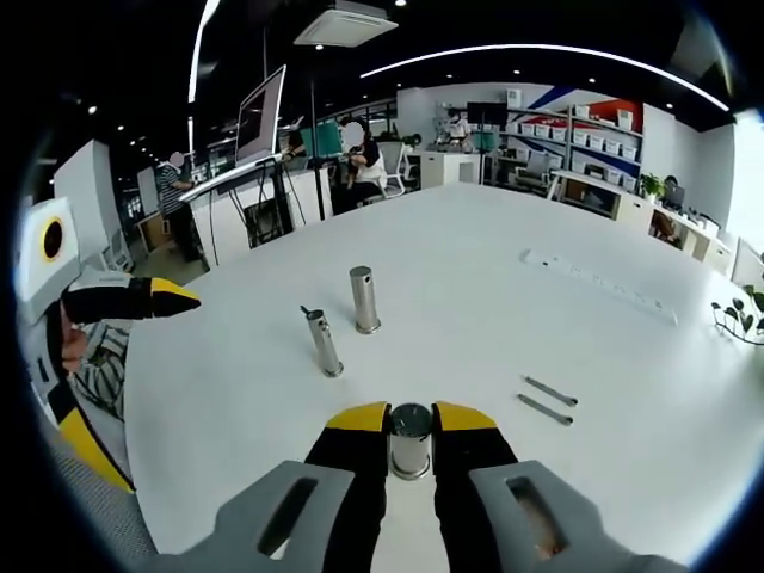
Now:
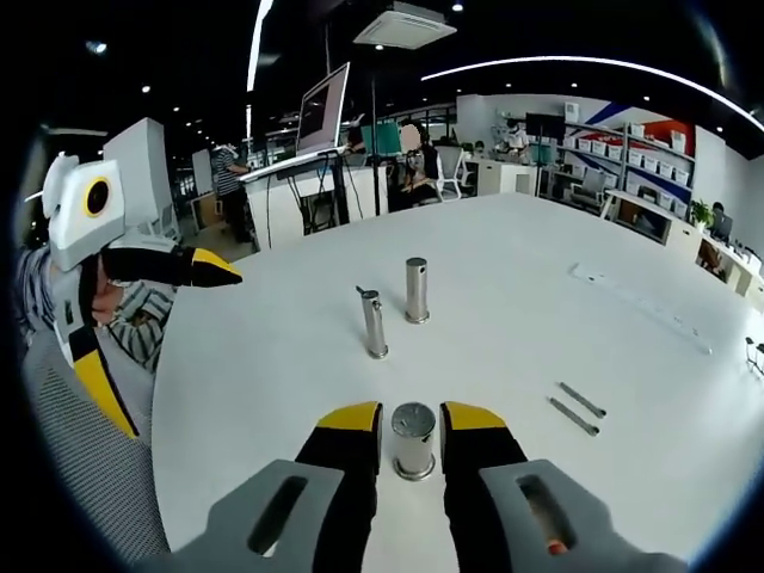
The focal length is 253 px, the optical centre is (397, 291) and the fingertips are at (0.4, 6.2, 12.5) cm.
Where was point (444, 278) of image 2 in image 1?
[393, 280]
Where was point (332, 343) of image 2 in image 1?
[285, 365]
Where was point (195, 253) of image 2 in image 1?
[152, 283]
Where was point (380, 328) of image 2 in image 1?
[330, 346]
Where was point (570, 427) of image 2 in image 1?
[542, 420]
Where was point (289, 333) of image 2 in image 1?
[243, 359]
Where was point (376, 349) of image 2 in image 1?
[331, 367]
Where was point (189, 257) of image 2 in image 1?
[147, 288]
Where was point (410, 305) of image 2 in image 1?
[359, 315]
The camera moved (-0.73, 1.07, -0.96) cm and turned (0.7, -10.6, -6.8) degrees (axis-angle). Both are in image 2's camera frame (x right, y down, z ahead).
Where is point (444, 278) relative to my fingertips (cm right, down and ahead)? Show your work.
In image 1: (393, 280)
Lens distortion: small
With the camera's turn undone = (393, 280) rotated by (-0.7, 10.6, 6.8) degrees = (441, 285)
Disparity in y = 285 - 278 = 7 px, too small to triangulate
Estimated depth ~ 33.2 cm
Right of the camera = (x - centre x) * depth / focal length = (444 - 397) * 33.2 / 253 = 6.2 cm
Down from the camera = (y - centre y) * depth / focal length = (278 - 291) * 33.2 / 253 = -1.7 cm
From the fingertips = (right, down, depth) - fingertips = (6.2, -1.7, 33.2) - (0.4, 6.2, 12.5) = (5.8, -7.9, 20.7) cm
Between the fingers? no
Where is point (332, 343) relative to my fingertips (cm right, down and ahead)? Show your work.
In image 1: (285, 365)
Lens distortion: too large to triangulate
Estimated depth ~ 23.7 cm
Right of the camera ~ -6.3 cm
Down from the camera ~ 5.0 cm
From the fingertips = (right, down, depth) - fingertips = (-6.3, 5.0, 23.7) - (0.4, 6.2, 12.5) = (-6.7, -1.2, 11.2) cm
Between the fingers? no
